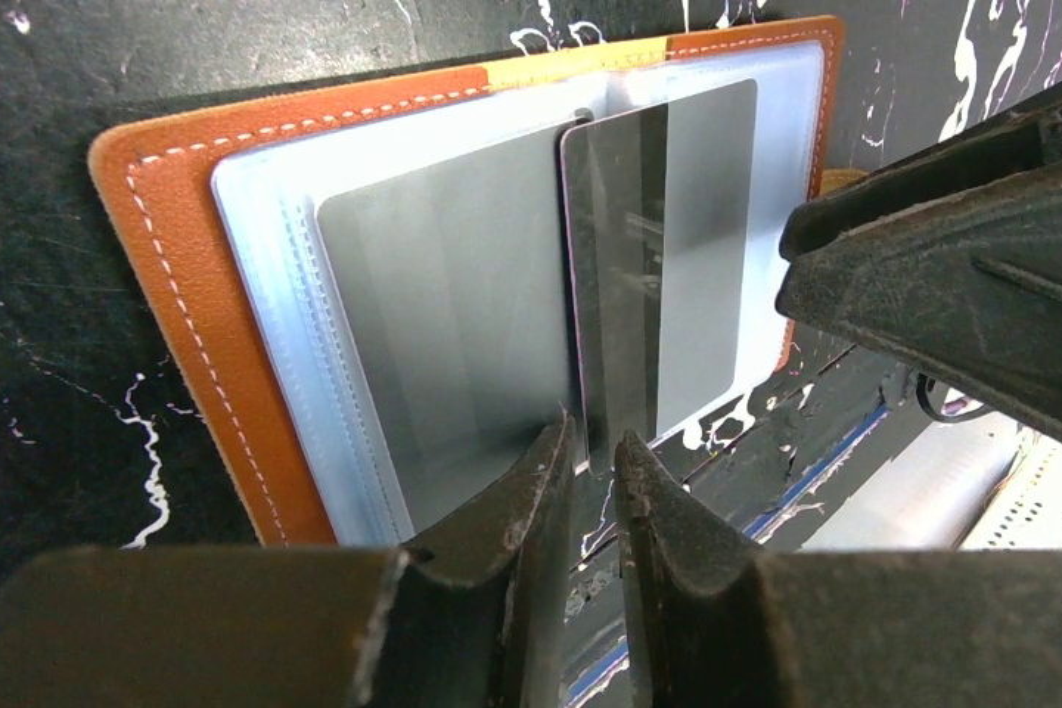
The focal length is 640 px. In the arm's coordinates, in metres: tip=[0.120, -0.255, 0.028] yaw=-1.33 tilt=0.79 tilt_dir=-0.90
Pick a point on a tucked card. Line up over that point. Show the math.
Tucked card: at (444, 339)
Spot straight below the gripper: (580, 428)
Gap right in the image ≈ -0.030 m
Gap up in the image ≈ 0.036 m
Image right, in the arm's axes = (cos(yaw), sin(yaw)) = (cos(-1.33), sin(-1.33)) = (0.238, -0.971)
Image up, in the arm's axes = (-sin(yaw), cos(yaw)) = (0.971, 0.238)
Move = gap right · image right + gap up · image up = -0.030 · (0.238, -0.971) + 0.036 · (0.971, 0.238) = (0.028, 0.038) m
Target = tip + move = (0.120, -0.255) + (0.028, 0.038) = (0.148, -0.217) m
Length of the move = √(0.028² + 0.038²) = 0.047 m
Already lined up (within 0.02 m)? 0.047 ≥ 0.02, so no
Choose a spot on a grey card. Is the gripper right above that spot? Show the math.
Grey card: at (695, 251)
Spot straight below the gripper: (580, 428)
Gap right in the image ≈ 0.036 m
Gap up in the image ≈ 0.035 m
Image right, in the arm's axes = (cos(yaw), sin(yaw)) = (cos(-1.33), sin(-1.33)) = (0.238, -0.971)
Image up, in the arm's axes = (-sin(yaw), cos(yaw)) = (0.971, 0.238)
Move = gap right · image right + gap up · image up = 0.036 · (0.238, -0.971) + 0.035 · (0.971, 0.238) = (0.043, -0.027) m
Target = tip + move = (0.120, -0.255) + (0.043, -0.027) = (0.163, -0.282) m
Length of the move = √(0.043² + (-0.027)²) = 0.051 m
Lined up (within 0.02 m)? 0.051 ≥ 0.02, so no
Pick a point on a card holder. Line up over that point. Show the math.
Card holder: at (149, 251)
Spot straight below the gripper: (580, 428)
Gap right in the image ≈ -0.068 m
Gap up in the image ≈ 0.063 m
Image right, in the arm's axes = (cos(yaw), sin(yaw)) = (cos(-1.33), sin(-1.33)) = (0.238, -0.971)
Image up, in the arm's axes = (-sin(yaw), cos(yaw)) = (0.971, 0.238)
Move = gap right · image right + gap up · image up = -0.068 · (0.238, -0.971) + 0.063 · (0.971, 0.238) = (0.045, 0.081) m
Target = tip + move = (0.120, -0.255) + (0.045, 0.081) = (0.165, -0.174) m
Length of the move = √(0.045² + 0.081²) = 0.093 m
Already lined up (within 0.02 m)? 0.093 ≥ 0.02, so no
